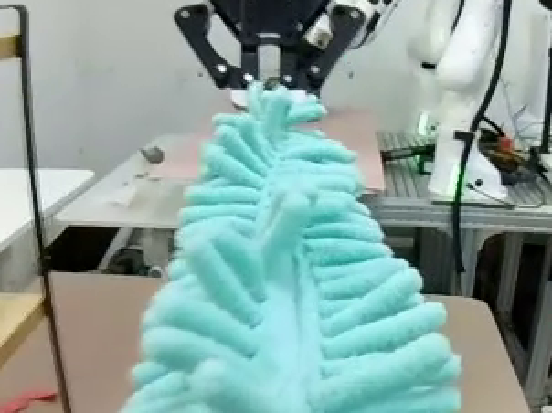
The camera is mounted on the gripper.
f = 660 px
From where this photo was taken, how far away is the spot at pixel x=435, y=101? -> 2.31 m
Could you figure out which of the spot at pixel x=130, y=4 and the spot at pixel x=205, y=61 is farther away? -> The spot at pixel x=130, y=4
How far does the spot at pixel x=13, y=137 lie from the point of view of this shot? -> 2.50 m
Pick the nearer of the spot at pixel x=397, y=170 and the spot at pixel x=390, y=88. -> The spot at pixel x=397, y=170
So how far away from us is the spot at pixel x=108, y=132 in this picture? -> 3.33 m
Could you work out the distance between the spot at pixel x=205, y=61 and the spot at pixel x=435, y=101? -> 2.02 m
